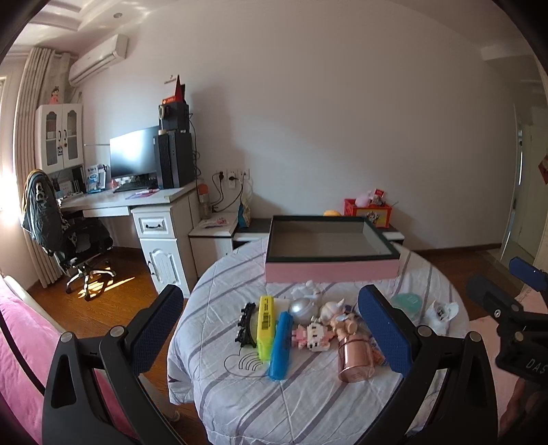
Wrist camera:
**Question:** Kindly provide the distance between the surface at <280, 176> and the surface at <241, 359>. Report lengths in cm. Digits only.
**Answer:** 140.6

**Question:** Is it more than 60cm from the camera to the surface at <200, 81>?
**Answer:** Yes.

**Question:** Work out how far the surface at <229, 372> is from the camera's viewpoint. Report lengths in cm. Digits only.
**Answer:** 21.9

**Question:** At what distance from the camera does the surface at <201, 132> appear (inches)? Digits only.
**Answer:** 56.4

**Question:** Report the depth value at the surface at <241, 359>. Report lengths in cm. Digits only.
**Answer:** 23.9

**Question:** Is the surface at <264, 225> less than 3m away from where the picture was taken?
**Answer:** Yes.

